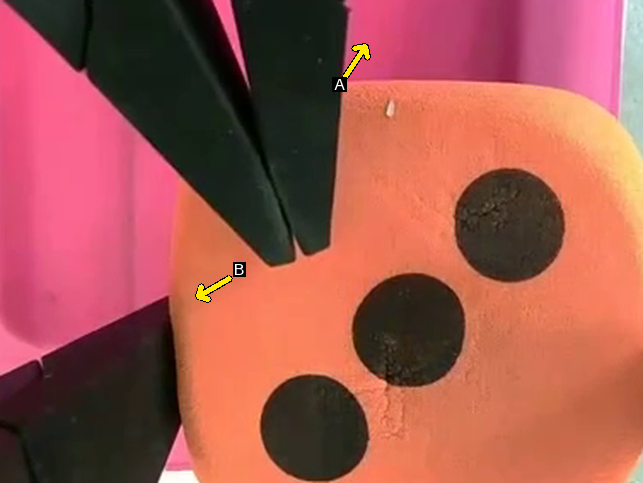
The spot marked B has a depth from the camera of 3.4 inches.
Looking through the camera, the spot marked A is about 8.0 inches away.
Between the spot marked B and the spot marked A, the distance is 5.7 inches.
